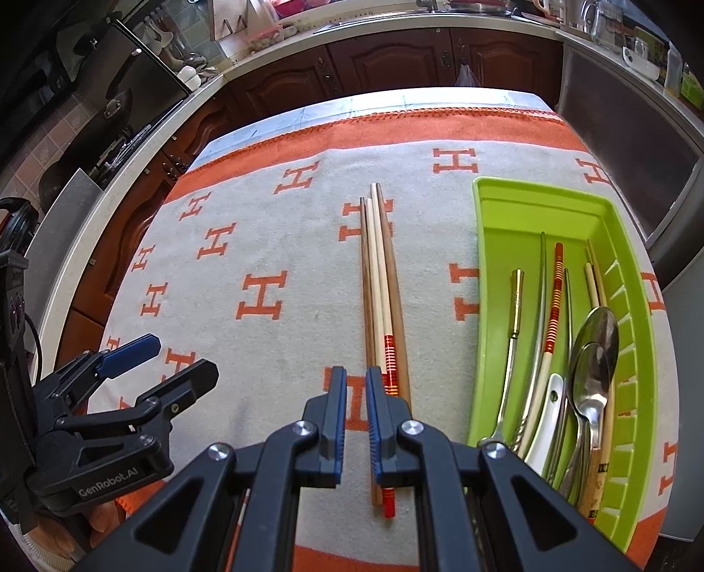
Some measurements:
> I want the one farther from the camera, the spot at pixel (272,180) or the spot at pixel (505,146).
The more distant is the spot at pixel (272,180).
> Estimate depth: the spot at pixel (183,180). Answer in inches. A rough figure will do.
Looks like 16 inches.
> Tell me how far into the scene the spot at pixel (259,257) sits, measured from the camera. Answer in inches. A rough figure will do.
It's 10 inches away.
> distance camera the spot at pixel (326,526)
Answer in inches. A rough figure will do.
It's 5 inches away.
> Which is at a greater distance from the camera, the spot at pixel (566,178) or the spot at pixel (415,399)?
The spot at pixel (566,178) lies farther out.
